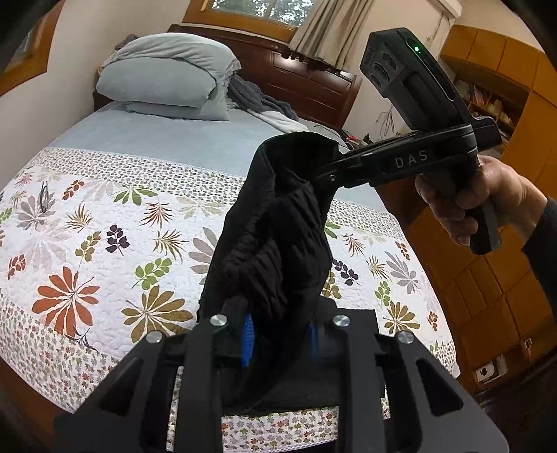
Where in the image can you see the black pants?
(279,230)

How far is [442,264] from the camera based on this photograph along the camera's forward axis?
136.9 centimetres

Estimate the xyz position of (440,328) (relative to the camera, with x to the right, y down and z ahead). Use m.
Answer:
(0.556, 0.346, 0.522)

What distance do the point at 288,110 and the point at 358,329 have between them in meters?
1.523

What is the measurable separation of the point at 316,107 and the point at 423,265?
170.1 centimetres

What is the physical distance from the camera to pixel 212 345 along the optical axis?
66 millimetres

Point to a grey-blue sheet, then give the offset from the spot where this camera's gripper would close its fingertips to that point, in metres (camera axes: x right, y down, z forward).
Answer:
(167, 136), offset (-0.498, -0.444, 0.663)

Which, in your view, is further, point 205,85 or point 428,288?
point 205,85

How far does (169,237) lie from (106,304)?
23.4 centimetres

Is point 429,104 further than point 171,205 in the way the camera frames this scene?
No

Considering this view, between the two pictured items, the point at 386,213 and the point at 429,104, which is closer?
the point at 429,104

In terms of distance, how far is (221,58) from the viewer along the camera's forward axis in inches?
33.10

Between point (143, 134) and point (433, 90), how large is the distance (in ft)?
3.308

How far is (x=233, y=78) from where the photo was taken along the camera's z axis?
3.870 feet

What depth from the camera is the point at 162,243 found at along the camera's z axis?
0.462 metres

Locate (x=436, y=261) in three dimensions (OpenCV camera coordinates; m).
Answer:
(1.323, 0.278, 1.442)

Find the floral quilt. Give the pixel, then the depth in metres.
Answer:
(104, 244), 0.374 metres

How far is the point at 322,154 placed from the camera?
0.483 feet

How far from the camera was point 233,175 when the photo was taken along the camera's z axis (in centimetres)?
75.3

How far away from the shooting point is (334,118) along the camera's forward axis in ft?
5.786
